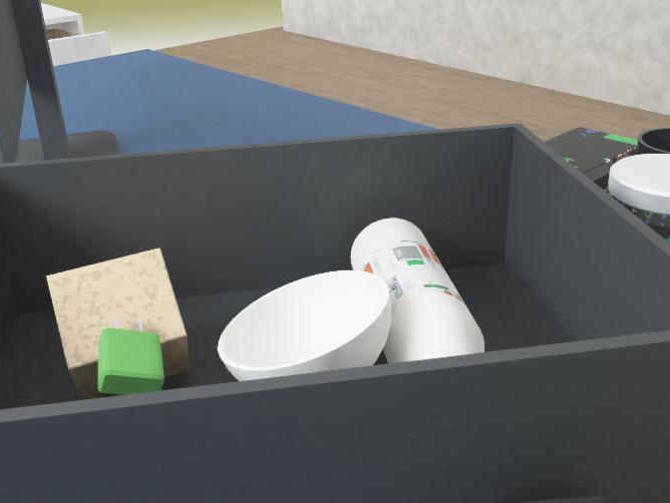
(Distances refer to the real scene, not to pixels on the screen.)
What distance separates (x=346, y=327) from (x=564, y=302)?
150 millimetres

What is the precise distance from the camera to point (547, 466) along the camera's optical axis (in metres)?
0.340

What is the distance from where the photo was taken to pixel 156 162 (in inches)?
21.81

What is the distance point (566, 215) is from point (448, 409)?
0.763 feet

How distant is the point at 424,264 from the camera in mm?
511

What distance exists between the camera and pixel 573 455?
1.114 feet

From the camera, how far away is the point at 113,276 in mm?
466

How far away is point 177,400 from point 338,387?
62 millimetres

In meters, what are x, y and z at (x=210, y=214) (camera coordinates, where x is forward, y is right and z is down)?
(0.577, -0.092, -0.028)

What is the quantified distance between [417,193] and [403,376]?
1.005 feet

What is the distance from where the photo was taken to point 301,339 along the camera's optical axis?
0.513 m

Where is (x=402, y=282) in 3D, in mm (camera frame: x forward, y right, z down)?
(494, 43, 20)

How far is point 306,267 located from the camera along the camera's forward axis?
609mm

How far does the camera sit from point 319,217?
0.592 meters

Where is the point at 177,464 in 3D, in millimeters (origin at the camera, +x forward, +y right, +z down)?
(309, -62, 85)

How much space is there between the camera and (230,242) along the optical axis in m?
0.590
